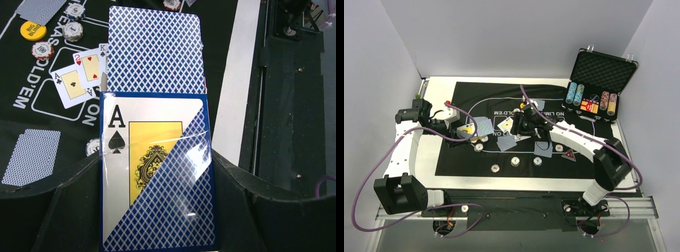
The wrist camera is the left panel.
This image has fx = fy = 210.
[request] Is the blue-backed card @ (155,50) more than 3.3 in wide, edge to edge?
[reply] No
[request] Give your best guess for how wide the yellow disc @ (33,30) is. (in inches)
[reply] 2.1
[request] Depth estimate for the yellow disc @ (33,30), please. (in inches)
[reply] 17.0
